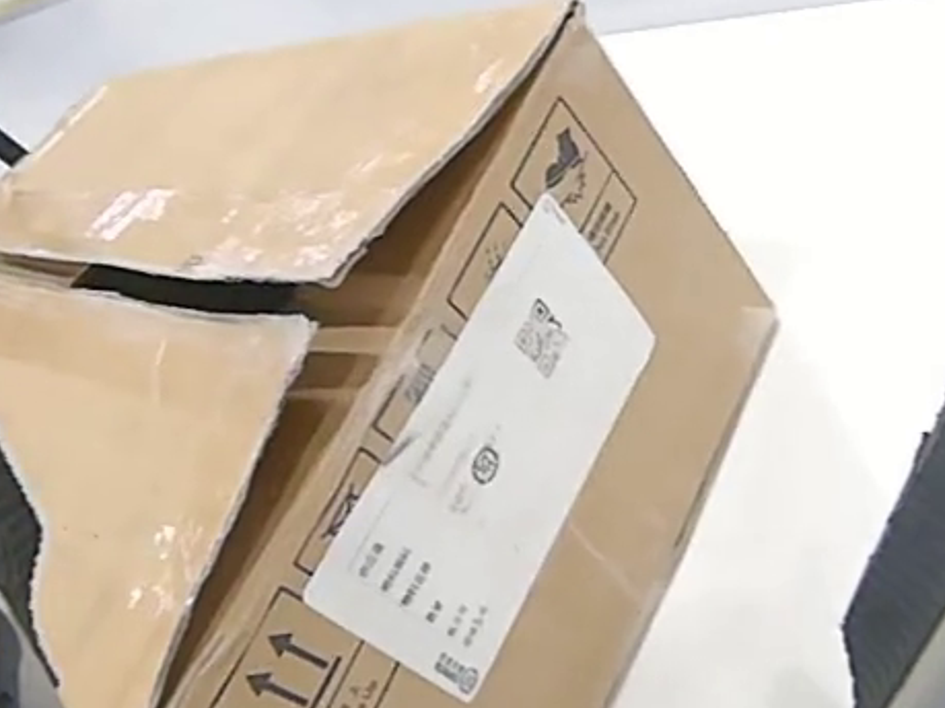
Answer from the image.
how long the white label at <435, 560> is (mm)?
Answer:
Approx. 123 mm.
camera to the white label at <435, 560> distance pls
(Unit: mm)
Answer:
Approx. 265 mm.
